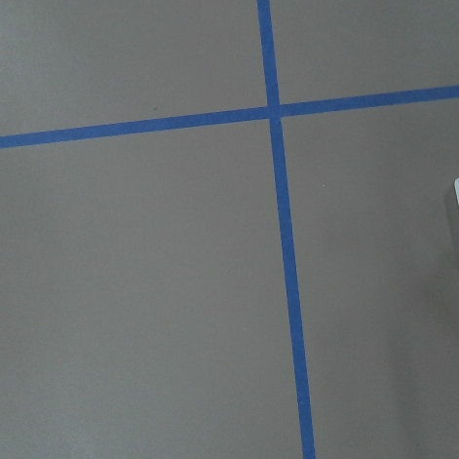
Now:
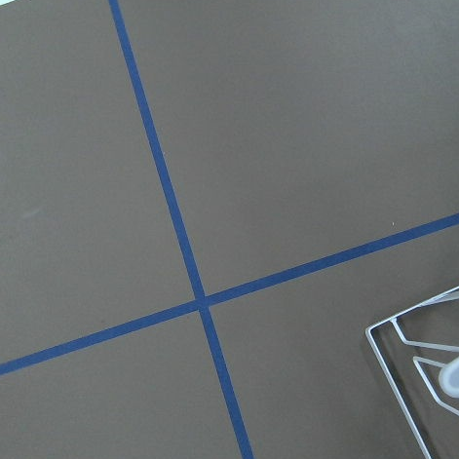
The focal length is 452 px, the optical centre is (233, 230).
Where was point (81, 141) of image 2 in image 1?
out of view
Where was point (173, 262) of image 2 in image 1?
[251, 57]
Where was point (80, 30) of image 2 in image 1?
out of view
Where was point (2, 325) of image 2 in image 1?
[41, 90]
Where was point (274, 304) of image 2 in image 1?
[358, 129]
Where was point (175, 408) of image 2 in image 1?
[223, 219]
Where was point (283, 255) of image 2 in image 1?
[382, 75]
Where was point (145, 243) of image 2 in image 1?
[221, 27]
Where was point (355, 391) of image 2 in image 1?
[426, 241]
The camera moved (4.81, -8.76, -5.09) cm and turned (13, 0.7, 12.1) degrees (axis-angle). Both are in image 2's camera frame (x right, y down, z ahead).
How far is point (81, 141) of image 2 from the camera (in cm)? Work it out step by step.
Match in image 1: out of view, so can't triangulate
Depth by eye ≈ 48.7 cm
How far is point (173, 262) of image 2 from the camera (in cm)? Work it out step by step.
Match in image 1: (251, 57)
Lens distortion: small
Corrected for the turn = (251, 57) rotated by (-13, -0.7, -12.1) degrees = (220, 167)
Disparity in y = 167 - 262 = -95 px
Pixels from centre = 167 - 230 = -63 px
Depth = (focal length * move down - pixels from centre * move ahead) / disparity = (452 * (-8.76) - (-63) * (-5.09)) / (-95) = (-3959.52 - 320.67) / (-95) = -4280.19 / (-95) = 45.1 cm
